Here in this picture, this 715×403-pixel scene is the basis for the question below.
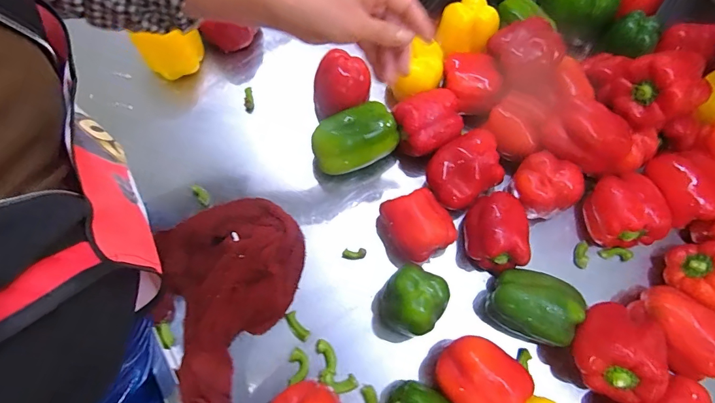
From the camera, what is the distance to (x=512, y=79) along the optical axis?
1.832ft

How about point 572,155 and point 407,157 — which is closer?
point 572,155

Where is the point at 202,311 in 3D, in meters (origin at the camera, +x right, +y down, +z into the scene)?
(-0.175, 0.124, 0.446)

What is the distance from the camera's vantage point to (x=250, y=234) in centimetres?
46.8

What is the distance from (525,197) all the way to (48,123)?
1.515 ft

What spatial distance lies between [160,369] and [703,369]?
58.8cm

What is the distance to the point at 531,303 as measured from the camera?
437 mm

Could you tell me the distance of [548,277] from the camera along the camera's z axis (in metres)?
0.465

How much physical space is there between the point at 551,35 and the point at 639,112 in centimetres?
14.7

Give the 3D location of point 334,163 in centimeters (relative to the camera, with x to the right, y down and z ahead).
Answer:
(-3.0, -5.0, 52.0)

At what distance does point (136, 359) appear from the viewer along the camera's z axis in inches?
16.44

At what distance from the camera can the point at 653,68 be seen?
0.465m

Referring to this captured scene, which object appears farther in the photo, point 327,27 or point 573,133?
point 573,133

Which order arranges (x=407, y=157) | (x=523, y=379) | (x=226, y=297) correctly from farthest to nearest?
(x=407, y=157)
(x=226, y=297)
(x=523, y=379)

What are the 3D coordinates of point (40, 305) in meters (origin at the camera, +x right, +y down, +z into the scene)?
(-0.138, 0.045, 0.173)

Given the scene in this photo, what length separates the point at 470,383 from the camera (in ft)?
1.328

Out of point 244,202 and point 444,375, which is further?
point 244,202

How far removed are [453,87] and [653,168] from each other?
10.85 inches

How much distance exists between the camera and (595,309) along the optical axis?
453 mm

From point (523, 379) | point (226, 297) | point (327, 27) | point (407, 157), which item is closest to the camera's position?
point (327, 27)

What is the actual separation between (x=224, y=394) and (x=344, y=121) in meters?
0.348

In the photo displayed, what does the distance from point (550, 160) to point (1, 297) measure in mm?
500

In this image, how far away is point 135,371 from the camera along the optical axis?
1.359 ft
